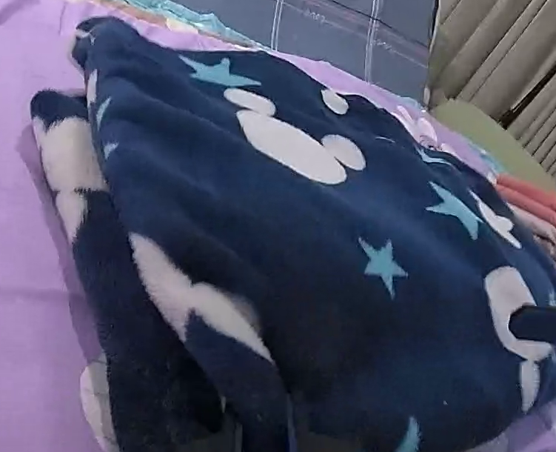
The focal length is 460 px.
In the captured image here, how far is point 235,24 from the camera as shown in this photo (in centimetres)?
95.2

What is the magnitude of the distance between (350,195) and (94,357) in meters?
0.133

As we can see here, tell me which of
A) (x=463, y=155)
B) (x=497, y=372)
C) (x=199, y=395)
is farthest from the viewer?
(x=463, y=155)

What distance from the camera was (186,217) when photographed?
138 millimetres

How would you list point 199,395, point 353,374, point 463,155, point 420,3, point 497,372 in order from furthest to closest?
point 420,3, point 463,155, point 497,372, point 353,374, point 199,395

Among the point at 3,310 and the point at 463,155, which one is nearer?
the point at 3,310

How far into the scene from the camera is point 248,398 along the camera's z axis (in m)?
0.106

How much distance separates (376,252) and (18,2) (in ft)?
1.912

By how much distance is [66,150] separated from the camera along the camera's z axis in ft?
0.588

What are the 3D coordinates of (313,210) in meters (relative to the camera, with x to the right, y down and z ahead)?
(0.013, -0.006, 0.173)

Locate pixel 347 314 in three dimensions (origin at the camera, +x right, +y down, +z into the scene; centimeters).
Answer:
(2.3, 2.9, 15.0)

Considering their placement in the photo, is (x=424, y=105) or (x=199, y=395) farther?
(x=424, y=105)

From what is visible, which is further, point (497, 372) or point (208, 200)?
point (497, 372)

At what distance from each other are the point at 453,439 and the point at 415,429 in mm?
29

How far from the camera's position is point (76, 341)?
136 millimetres

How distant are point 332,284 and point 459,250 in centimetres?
11.9

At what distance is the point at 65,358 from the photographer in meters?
0.129

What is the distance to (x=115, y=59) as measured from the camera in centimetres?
20.2

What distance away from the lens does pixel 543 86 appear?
4.320ft

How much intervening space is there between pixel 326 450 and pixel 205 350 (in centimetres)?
4.1

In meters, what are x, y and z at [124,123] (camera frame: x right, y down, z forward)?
(-0.058, -0.040, 0.164)

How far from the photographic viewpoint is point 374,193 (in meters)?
0.236

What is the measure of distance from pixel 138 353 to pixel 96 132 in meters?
0.091
